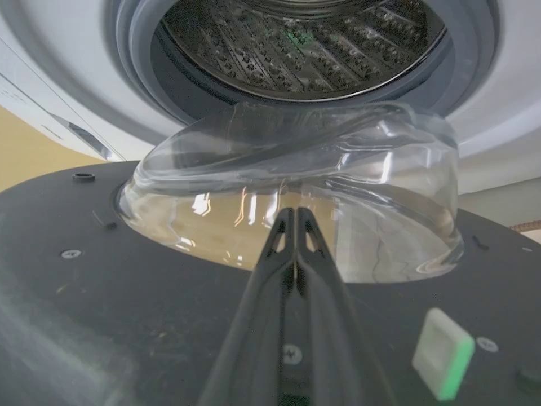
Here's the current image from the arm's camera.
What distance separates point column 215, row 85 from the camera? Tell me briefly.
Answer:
That's 39.3 centimetres.
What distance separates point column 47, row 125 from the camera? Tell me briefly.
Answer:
That's 39.2 centimetres.
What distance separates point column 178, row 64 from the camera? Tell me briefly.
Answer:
That's 33.1 centimetres.
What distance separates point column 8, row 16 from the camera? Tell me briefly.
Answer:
That's 19.1 centimetres.
